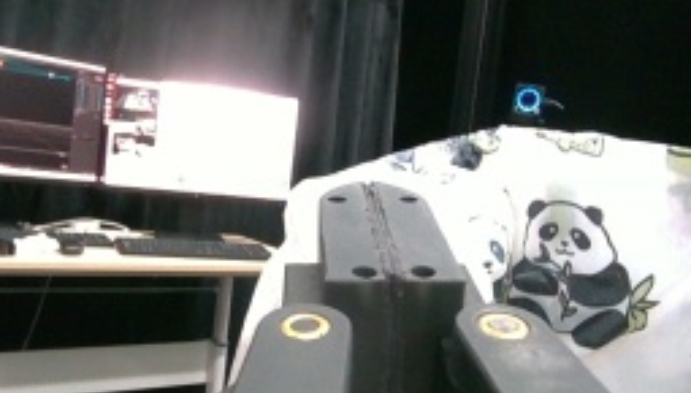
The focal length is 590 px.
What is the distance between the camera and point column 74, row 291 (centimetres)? 182cm
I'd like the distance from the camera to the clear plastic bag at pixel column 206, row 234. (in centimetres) no clear plastic bag in view
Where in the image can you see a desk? column 93, row 261
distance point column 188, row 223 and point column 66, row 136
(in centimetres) 56cm
